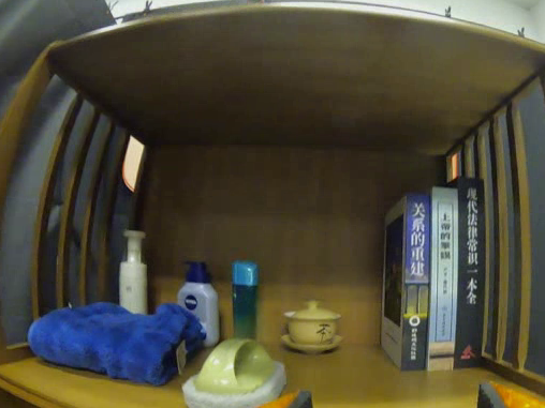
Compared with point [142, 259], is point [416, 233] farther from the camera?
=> No.
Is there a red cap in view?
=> No.
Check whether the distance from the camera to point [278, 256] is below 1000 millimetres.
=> Yes.
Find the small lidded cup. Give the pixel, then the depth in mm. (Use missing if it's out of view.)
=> [312, 326], 465 millimetres
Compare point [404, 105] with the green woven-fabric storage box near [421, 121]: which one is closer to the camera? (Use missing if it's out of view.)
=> missing
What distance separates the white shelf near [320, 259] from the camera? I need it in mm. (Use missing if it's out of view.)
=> missing
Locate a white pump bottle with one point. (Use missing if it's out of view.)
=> [133, 273]
